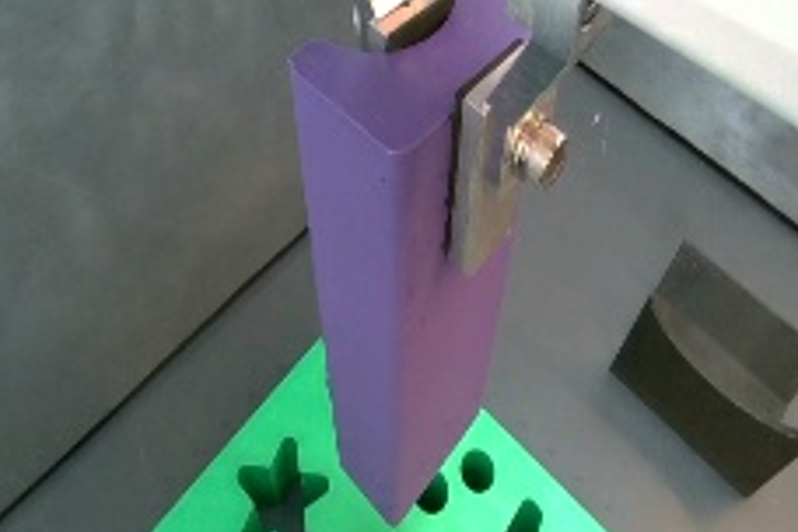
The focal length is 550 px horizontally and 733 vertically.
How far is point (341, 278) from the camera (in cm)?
16.1
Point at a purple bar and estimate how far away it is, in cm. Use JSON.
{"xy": [407, 337], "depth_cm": 15.9}
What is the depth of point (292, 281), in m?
0.456
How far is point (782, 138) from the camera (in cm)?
51.1
